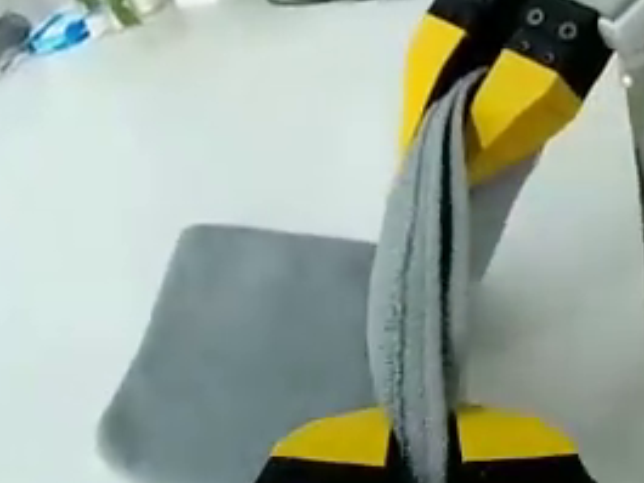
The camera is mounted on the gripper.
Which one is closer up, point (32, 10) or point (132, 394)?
Point (132, 394)

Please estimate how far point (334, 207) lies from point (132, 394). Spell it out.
Twenty centimetres

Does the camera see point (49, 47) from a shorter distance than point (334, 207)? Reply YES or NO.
NO

